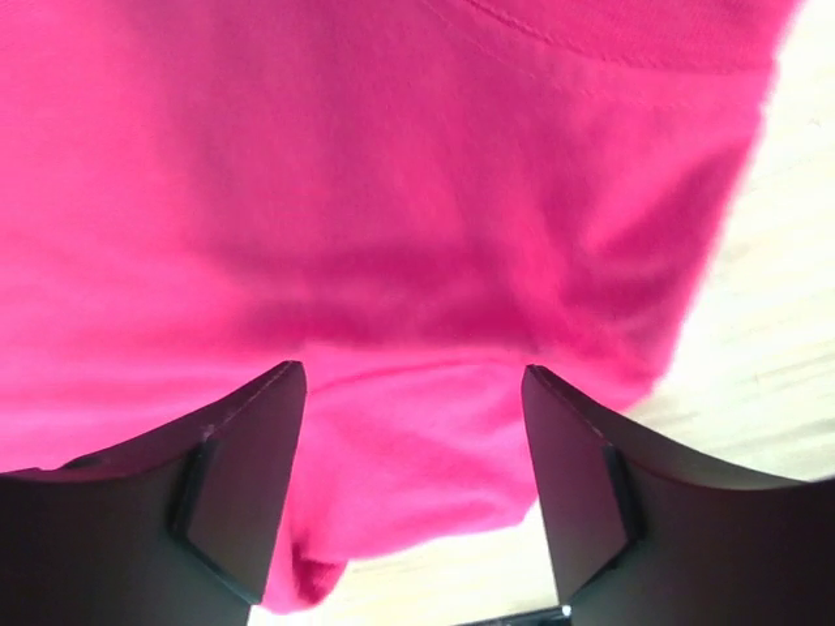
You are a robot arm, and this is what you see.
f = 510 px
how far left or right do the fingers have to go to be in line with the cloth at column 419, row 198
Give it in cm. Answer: 0.3 cm right
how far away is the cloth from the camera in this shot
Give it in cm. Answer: approx. 13.7 cm
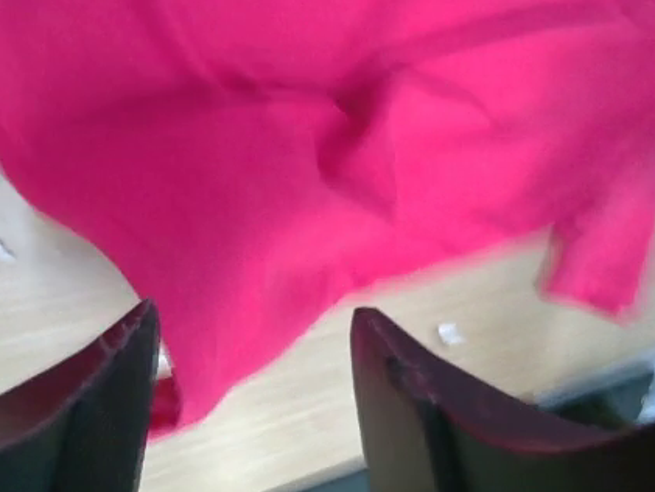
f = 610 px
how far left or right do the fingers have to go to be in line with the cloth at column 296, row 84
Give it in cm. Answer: 1.7 cm right
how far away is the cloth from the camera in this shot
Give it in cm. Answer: approx. 30.4 cm
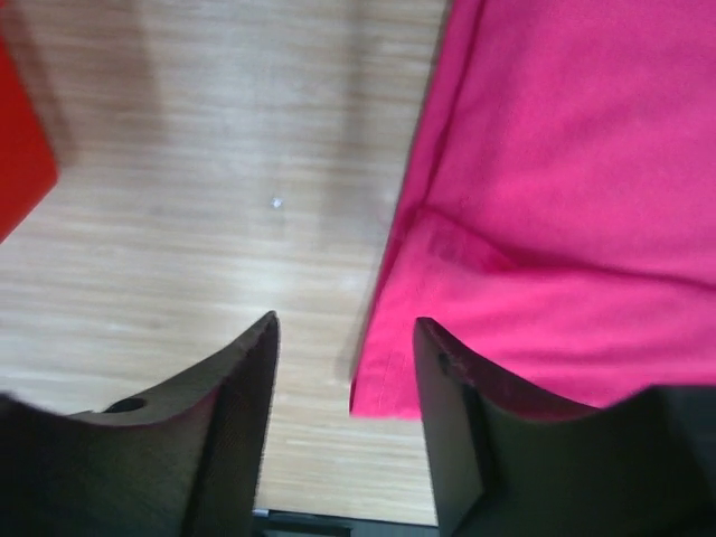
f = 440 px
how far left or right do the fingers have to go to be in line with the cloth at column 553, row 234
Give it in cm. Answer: 7.4 cm right
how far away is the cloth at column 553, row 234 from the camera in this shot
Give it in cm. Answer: approx. 15.9 cm
